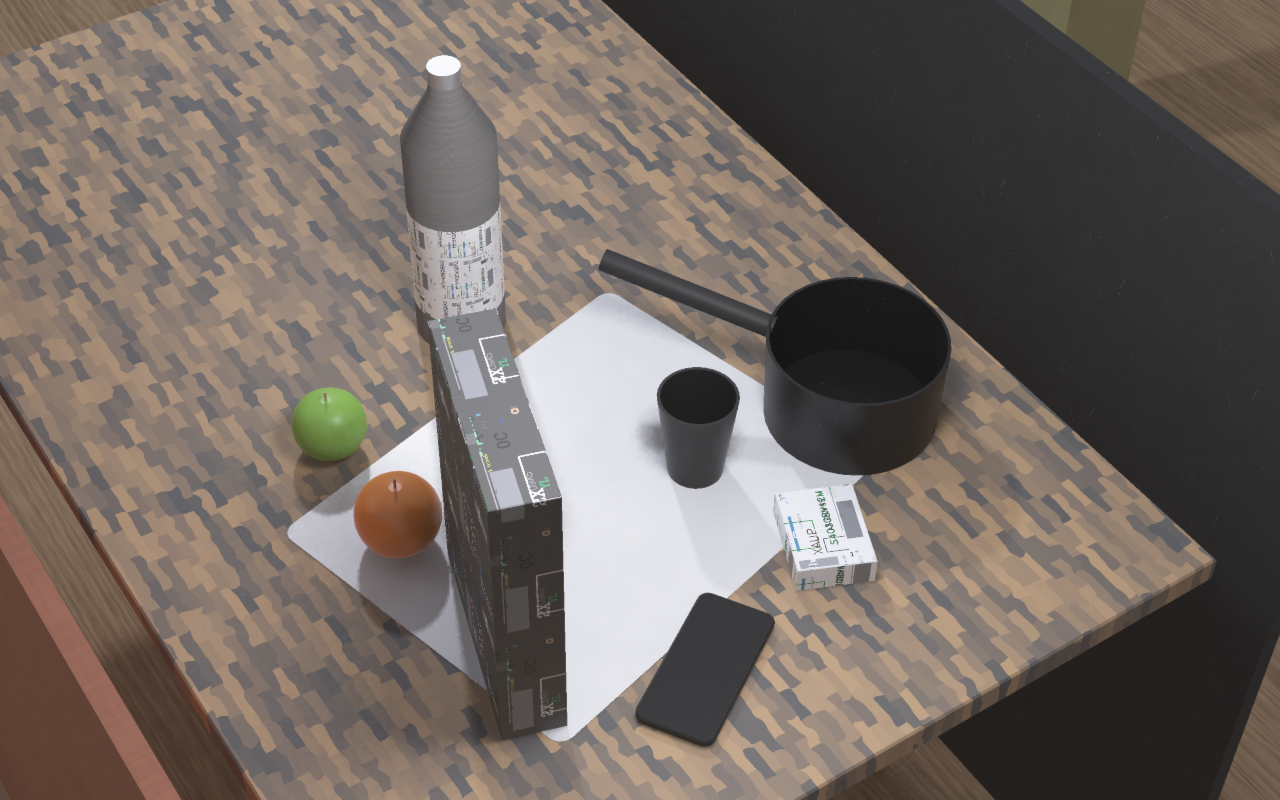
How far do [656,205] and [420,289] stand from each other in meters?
0.315

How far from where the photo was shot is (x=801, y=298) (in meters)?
1.967

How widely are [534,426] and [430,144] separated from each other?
0.399 meters

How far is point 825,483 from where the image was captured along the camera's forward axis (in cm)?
191.7

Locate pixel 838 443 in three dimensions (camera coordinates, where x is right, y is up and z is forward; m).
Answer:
(0.180, -0.040, 1.895)

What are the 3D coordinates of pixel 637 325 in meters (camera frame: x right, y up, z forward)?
(-0.002, 0.074, 2.061)

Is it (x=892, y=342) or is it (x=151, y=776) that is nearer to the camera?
(x=151, y=776)

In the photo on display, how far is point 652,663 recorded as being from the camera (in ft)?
5.813

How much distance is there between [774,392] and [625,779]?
40.9 cm

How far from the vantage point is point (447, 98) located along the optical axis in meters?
1.848

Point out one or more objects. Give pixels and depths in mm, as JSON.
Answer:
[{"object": "phone", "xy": [705, 669], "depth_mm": 1758}, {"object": "box", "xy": [501, 522], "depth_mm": 1523}]

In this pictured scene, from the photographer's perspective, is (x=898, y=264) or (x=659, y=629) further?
(x=898, y=264)

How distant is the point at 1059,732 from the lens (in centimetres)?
243.5

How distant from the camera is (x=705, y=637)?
1.781 m

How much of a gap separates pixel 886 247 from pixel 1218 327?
51.2 cm

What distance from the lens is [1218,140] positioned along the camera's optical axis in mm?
3571

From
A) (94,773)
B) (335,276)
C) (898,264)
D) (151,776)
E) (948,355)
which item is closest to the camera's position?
(151,776)

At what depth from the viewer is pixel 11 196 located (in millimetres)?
2190
